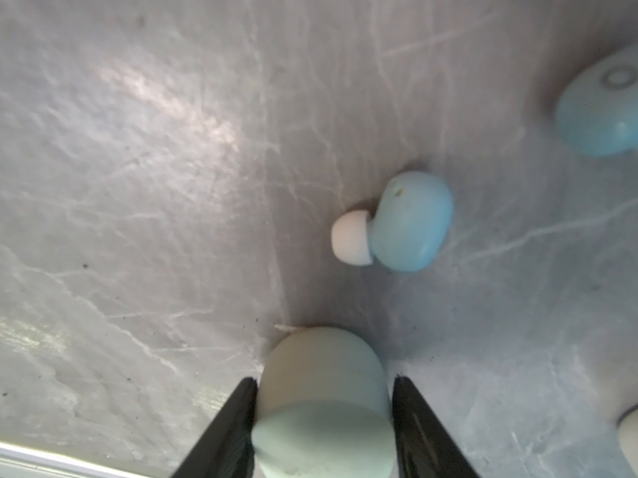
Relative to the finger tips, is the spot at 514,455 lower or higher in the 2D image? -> lower
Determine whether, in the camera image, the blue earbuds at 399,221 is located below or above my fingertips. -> above
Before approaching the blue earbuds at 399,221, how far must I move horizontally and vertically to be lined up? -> 0.02 m right and 0.06 m up
